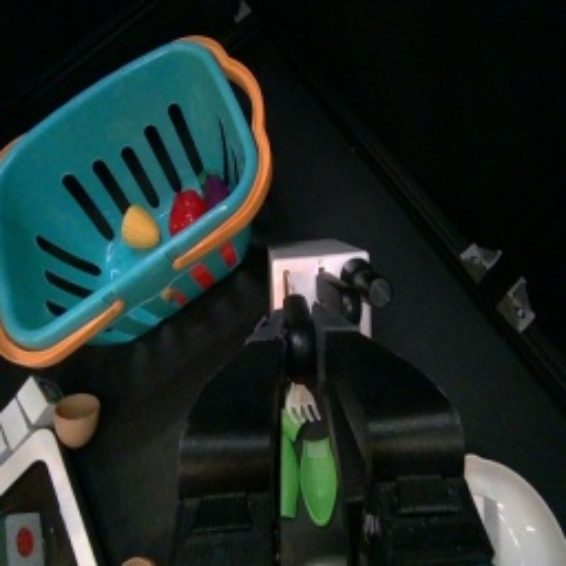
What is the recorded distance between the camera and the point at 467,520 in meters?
0.067

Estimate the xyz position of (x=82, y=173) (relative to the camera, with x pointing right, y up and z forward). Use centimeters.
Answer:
(-22.4, 9.3, 38.7)

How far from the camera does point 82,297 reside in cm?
40.5

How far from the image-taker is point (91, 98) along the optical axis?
0.353 meters

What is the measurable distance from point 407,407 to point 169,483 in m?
0.330

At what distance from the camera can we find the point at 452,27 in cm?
26.0

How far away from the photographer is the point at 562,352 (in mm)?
309

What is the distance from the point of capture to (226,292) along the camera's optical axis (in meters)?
0.409

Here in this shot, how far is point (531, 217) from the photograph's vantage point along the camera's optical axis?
0.881ft

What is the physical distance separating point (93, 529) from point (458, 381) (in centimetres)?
36.8

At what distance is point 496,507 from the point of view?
0.275m

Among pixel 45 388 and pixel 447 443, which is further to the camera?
pixel 45 388

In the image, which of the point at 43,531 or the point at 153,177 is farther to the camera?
the point at 153,177

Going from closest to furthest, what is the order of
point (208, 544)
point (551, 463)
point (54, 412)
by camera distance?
point (208, 544) < point (551, 463) < point (54, 412)

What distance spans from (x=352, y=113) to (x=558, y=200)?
25.4 cm

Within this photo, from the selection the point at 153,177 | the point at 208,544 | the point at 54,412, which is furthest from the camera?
the point at 153,177

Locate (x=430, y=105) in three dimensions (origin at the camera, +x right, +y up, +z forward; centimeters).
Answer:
(13.6, 12.4, 31.8)

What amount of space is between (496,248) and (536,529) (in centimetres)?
17.5

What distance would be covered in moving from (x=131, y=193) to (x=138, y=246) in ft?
0.168

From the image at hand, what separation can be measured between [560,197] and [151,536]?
40.3 cm

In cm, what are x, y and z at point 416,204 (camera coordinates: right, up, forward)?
(15.1, 6.7, 38.8)

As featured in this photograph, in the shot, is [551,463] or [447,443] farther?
[551,463]

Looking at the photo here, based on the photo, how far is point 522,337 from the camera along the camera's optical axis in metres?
0.320
